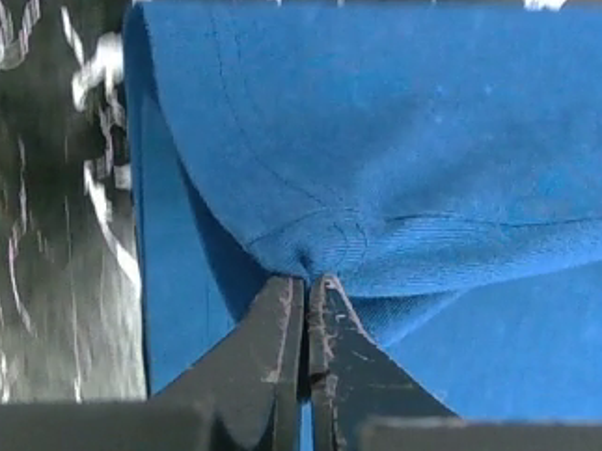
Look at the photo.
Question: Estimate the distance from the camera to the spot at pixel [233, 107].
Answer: 7.8 inches.

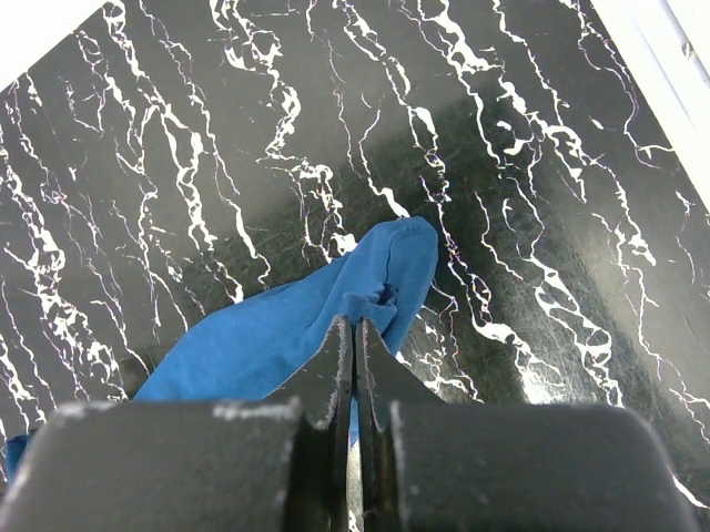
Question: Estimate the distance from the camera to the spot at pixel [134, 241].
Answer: 17.9 inches.

